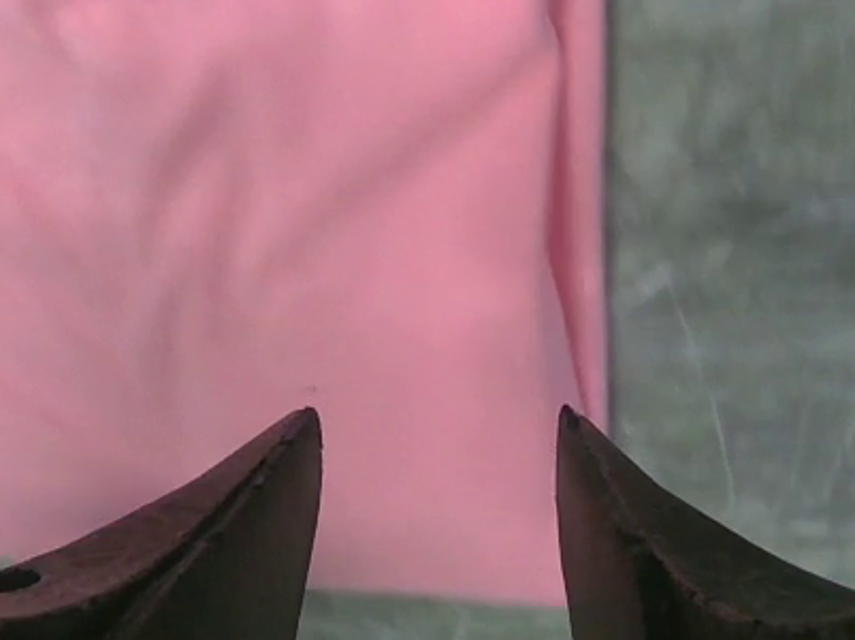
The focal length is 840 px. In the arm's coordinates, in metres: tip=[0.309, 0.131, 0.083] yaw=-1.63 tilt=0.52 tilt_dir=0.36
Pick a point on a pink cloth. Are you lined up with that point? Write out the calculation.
Pink cloth: at (207, 114)
Spot straight below the gripper: (512, 293)
Gap right in the image ~ -0.079 m
Gap up in the image ~ 0.043 m
Image right, in the arm's axes = (cos(yaw), sin(yaw)) = (cos(-1.63), sin(-1.63)) = (-0.059, -0.998)
Image up, in the arm's axes = (-sin(yaw), cos(yaw)) = (0.998, -0.059)
Move = gap right * image right + gap up * image up = -0.079 * (-0.059, -0.998) + 0.043 * (0.998, -0.059) = (0.048, 0.076) m
Target = tip + move = (0.309, 0.131) + (0.048, 0.076) = (0.357, 0.207) m
Distance to move = sqrt(0.048**2 + 0.076**2) = 0.090 m
Lined up (within 0.02 m)? 0.090 >= 0.02, so no
